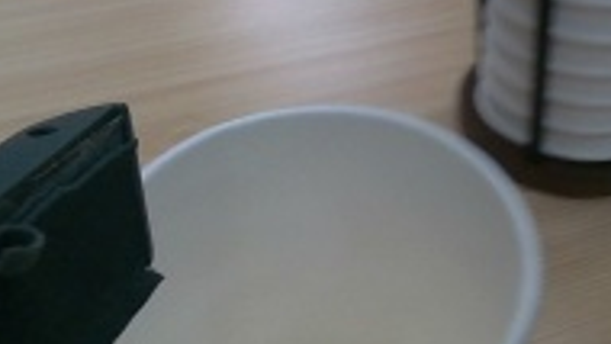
### between point (570,11) and point (107,290) which is further from camera
Point (570,11)

### distance camera point (426,117)
Answer in millimeters. No need to be exact.
About 326 mm

### delta depth point (487,4) vs point (590,20)? Answer in millimeters. No need to be exact.
About 47 mm

